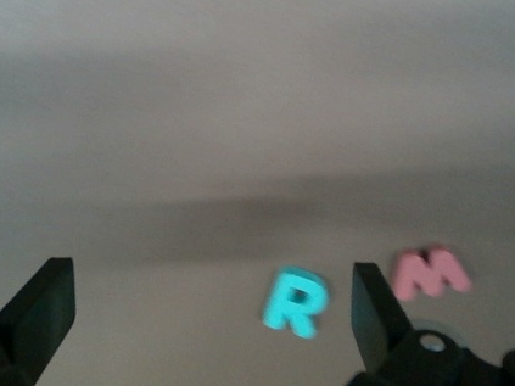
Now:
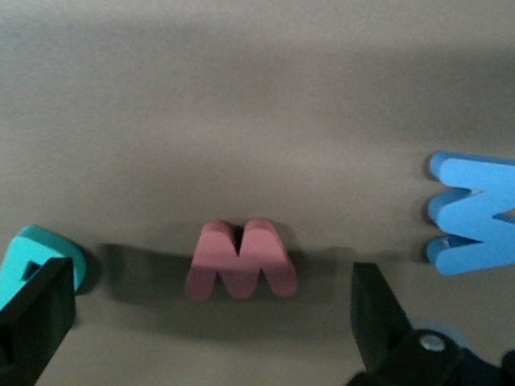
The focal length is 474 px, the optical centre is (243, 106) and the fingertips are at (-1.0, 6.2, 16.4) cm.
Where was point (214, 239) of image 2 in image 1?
[411, 259]
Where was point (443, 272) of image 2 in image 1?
out of view
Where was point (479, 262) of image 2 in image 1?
out of view
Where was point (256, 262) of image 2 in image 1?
[441, 272]
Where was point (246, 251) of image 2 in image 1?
[434, 265]
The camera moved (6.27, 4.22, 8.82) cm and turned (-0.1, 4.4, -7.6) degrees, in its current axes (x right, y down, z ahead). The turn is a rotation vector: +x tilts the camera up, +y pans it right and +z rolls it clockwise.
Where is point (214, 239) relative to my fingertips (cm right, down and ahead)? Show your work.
Match in image 1: (411, 259)
Lens distortion: small
Without the rotation = (411, 259) rotated by (0.1, -4.4, 7.6) degrees = (350, 273)
Parallax in x = 350 - 214 = 136 px
Pixels from centre = 350 - 243 = 107 px
Depth = (focal length * move right - pixels from centre * move ahead) / parallax = (474 * 6.27 - 107 * 8.82) / 136 = (2971.98 - 943.74) / 136 = 2028.24 / 136 = 14.9 cm
Right of the camera = (x - centre x) * depth / focal length = (214 - 243) * 14.9 / 474 = -0.9 cm
Down from the camera = (y - centre y) * depth / focal length = (239 - 106) * 14.9 / 474 = 4.2 cm
From the fingertips = (right, down, depth) - fingertips = (-0.9, 4.2, 14.9) - (-1.0, 6.2, 16.4) = (0.1, -2.0, -1.5) cm
Between the fingers? no
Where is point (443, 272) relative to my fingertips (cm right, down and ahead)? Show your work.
Match in image 1: out of view, so can't triangulate
Depth by eye ≈ 14.7 cm
Right of the camera = (x - centre x) * depth / focal length = (443 - 243) * 14.7 / 474 = 6.2 cm
Down from the camera = (y - centre y) * depth / focal length = (272 - 106) * 14.7 / 474 = 5.1 cm
From the fingertips = (right, down, depth) - fingertips = (6.2, 5.1, 14.7) - (-1.0, 6.2, 16.4) = (7.2, -1.1, -1.7) cm
Between the fingers? no
